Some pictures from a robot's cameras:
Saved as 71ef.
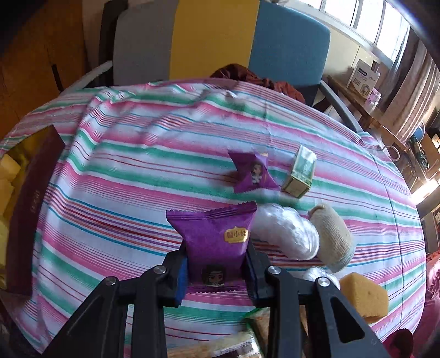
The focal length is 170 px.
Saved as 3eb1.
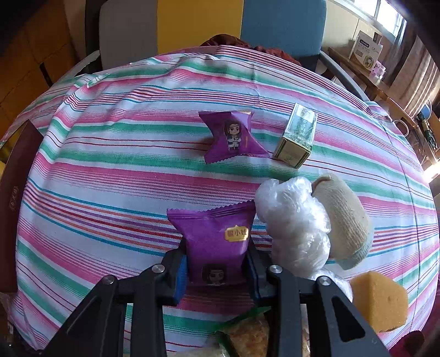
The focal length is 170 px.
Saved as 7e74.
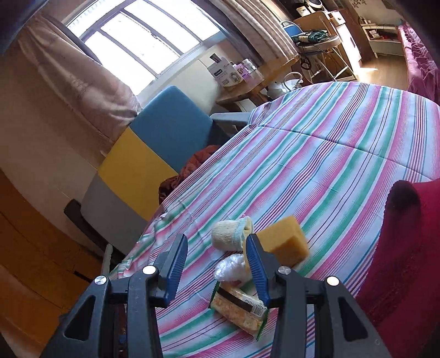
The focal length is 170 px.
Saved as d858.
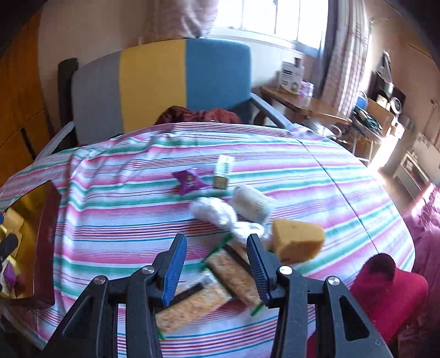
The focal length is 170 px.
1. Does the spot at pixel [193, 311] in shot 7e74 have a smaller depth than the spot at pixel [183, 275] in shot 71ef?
nope
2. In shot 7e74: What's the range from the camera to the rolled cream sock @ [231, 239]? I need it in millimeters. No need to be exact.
248
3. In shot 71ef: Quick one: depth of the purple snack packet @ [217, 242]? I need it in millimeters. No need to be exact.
95
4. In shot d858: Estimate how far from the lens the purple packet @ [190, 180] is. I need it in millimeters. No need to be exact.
300
